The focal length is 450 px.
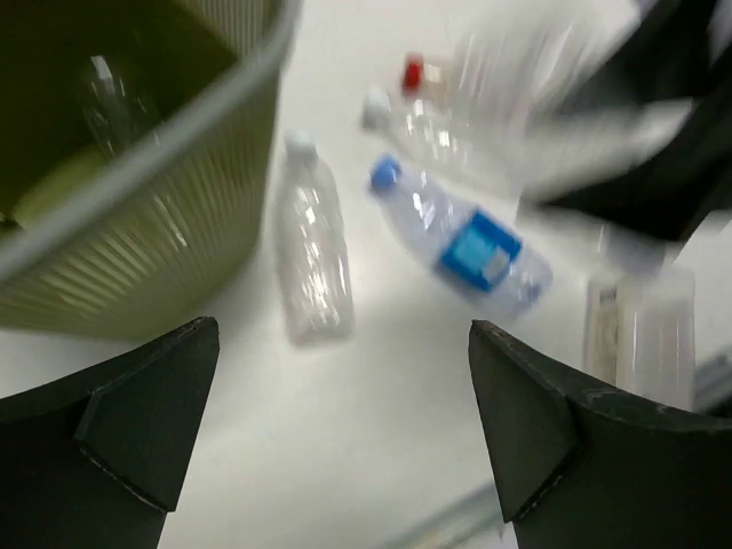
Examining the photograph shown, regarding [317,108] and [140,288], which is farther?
[317,108]

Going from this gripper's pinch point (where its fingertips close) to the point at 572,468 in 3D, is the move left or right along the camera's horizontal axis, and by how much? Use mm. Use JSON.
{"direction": "right", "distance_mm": 42}

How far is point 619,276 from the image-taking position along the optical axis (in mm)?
553

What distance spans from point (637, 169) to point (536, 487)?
6.14 inches

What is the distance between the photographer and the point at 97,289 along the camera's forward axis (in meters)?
0.241

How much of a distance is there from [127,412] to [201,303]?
36.3cm

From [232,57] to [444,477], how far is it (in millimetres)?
417

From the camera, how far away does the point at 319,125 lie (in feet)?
1.746

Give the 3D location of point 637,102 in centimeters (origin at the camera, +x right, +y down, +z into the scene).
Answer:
(14.0, -8.8, 22.2)

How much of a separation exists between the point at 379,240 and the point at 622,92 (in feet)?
1.016

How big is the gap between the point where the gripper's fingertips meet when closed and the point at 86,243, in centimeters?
11.7

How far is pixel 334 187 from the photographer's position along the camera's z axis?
20.26 inches

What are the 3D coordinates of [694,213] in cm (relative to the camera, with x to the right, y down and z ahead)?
(13.0, -2.5, 17.2)

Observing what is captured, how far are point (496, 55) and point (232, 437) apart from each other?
0.583 meters

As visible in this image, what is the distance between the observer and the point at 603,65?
22.7 centimetres

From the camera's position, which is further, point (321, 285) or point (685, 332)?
point (685, 332)

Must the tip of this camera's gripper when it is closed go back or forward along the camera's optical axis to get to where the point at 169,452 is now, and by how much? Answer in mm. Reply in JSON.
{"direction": "back", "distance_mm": 35}

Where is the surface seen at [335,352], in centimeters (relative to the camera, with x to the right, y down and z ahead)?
(-2.2, 7.6, 46.5)

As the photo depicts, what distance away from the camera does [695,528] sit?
0.053 meters

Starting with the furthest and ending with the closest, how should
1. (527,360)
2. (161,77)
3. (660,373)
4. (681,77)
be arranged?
(660,373) > (161,77) > (681,77) > (527,360)

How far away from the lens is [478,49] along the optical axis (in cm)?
60.7

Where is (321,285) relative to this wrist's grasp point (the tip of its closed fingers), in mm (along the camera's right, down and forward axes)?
(-32, -10, 332)

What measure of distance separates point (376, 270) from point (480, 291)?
4.52 inches

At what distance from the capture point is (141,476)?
99mm

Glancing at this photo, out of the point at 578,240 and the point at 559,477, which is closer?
the point at 559,477

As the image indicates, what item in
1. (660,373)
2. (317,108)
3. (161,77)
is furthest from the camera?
(317,108)

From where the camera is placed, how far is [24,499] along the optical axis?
0.066 metres
